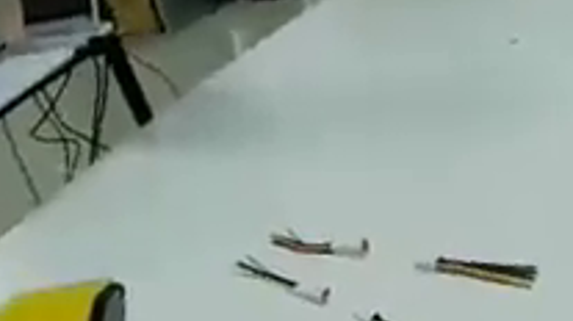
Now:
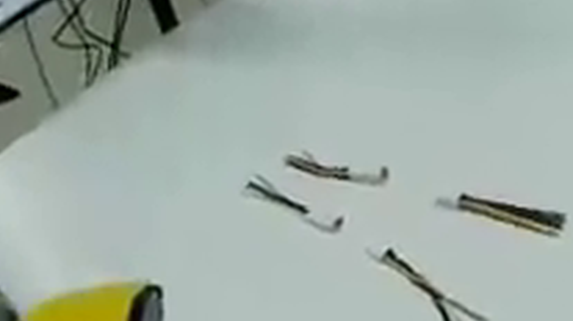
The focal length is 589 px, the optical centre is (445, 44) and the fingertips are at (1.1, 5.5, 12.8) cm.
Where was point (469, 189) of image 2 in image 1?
[445, 252]
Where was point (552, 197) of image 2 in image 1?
[522, 254]
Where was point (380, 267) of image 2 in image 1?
out of view
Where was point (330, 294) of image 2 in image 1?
out of view
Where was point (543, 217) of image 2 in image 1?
[517, 271]
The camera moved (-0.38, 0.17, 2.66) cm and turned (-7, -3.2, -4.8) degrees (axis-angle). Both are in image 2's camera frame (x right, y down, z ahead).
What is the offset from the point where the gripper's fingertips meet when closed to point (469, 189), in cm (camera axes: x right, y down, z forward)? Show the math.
Same point in image 1: (445, 252)
Lens distortion: too large to triangulate
Depth ≈ 36.9 cm
Right of the camera ≈ 1.6 cm
Down from the camera ≈ 9.4 cm
Offset = (right, down, depth) - fingertips = (1.6, 9.4, 36.9) - (1.1, 5.5, 12.8) = (0.5, 3.9, 24.1) cm
Between the fingers? no
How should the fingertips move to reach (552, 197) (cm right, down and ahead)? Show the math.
Same point in image 1: (522, 254)
Lens distortion: too large to triangulate
Depth ≈ 34.5 cm
Right of the camera ≈ 6.5 cm
Down from the camera ≈ 9.4 cm
Offset = (right, down, depth) - fingertips = (6.5, 9.4, 34.5) - (1.1, 5.5, 12.8) = (5.4, 3.9, 21.7) cm
Between the fingers? no
